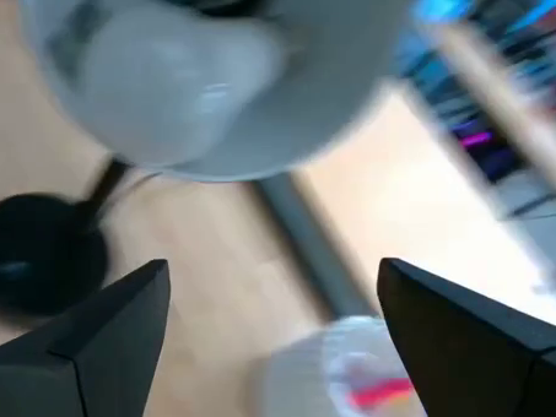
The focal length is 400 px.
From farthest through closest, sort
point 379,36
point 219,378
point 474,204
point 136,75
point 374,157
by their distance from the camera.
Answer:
point 474,204
point 374,157
point 219,378
point 379,36
point 136,75

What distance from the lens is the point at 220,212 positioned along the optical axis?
521mm

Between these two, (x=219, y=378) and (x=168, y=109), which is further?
(x=219, y=378)

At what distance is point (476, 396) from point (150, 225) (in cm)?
41.7

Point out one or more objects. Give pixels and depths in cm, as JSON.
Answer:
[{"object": "lightbulb", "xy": [166, 70], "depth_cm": 13.7}]

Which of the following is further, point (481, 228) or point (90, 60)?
point (481, 228)

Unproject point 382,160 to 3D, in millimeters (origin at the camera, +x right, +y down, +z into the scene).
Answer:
(228, -108, 906)

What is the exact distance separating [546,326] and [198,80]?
121 millimetres

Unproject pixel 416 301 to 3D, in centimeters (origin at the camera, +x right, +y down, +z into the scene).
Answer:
(3.0, 2.0, 8.8)

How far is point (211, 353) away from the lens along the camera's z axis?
1.340ft

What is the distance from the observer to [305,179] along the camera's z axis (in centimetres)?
69.6

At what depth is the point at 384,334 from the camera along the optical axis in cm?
39.3

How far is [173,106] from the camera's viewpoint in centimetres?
14.0

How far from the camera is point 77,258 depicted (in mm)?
372

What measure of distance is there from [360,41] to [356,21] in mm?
10

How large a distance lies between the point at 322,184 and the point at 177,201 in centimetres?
31.0

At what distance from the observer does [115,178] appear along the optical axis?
28.0 centimetres

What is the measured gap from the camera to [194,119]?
0.475 feet
